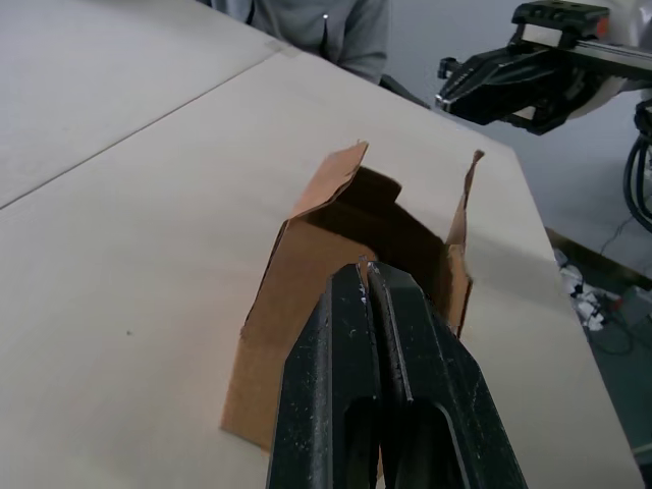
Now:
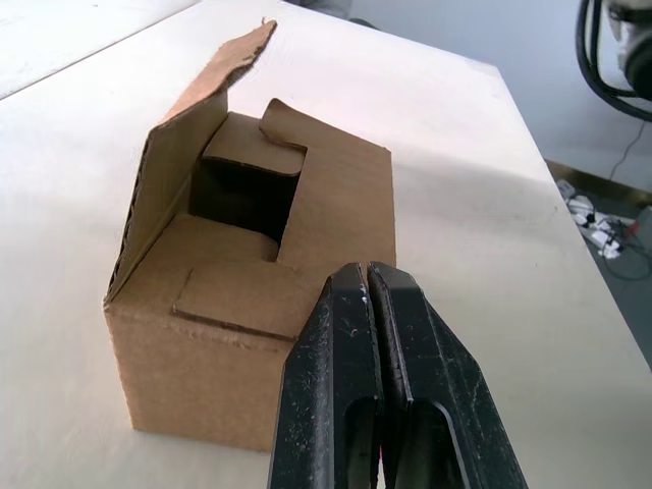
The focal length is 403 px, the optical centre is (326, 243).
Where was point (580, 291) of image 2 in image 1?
[576, 368]
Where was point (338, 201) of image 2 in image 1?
hidden
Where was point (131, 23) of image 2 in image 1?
[214, 75]
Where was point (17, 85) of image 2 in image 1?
[133, 127]
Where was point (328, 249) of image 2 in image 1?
hidden
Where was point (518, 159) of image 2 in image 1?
[530, 242]
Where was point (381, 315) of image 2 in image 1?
on the gripper
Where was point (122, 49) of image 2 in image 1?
[209, 100]
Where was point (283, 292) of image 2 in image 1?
hidden
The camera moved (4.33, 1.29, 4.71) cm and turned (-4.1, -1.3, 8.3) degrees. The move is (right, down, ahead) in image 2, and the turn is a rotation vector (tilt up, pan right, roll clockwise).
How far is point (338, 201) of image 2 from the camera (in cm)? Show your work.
In image 1: hidden, so can't triangulate
Estimated depth: about 12.5 cm
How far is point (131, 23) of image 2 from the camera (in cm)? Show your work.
In image 1: (214, 75)
Lens distortion: small
Corrected for the turn = (214, 75) rotated by (4.1, 1.3, -8.3) degrees = (195, 59)
Disparity in x = 195 - 131 = 64 px
Pixels from centre = 195 - 326 = -131 px
Depth = (focal length * move right - pixels from centre * move ahead) / disparity = (403 * 4.33 - (-131) * 4.71) / 64 = (1744.99 - (-617.01)) / 64 = 2362 / 64 = 36.9 cm
